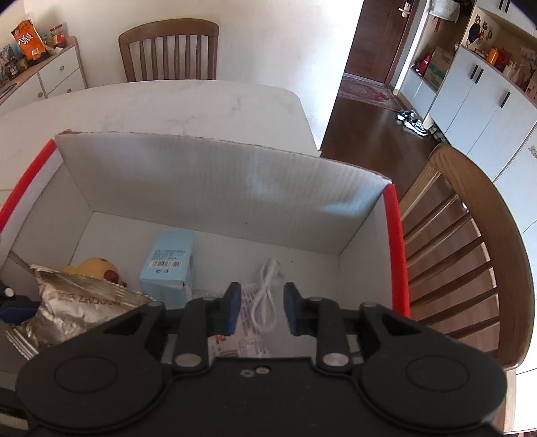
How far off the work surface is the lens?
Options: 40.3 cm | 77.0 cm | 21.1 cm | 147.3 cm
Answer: 21.1 cm
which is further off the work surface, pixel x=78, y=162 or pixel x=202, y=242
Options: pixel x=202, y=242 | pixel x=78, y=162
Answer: pixel x=78, y=162
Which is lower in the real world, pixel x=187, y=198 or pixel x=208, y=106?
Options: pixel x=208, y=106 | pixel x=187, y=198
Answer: pixel x=208, y=106
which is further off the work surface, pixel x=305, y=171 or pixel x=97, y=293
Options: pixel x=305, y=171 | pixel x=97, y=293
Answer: pixel x=305, y=171
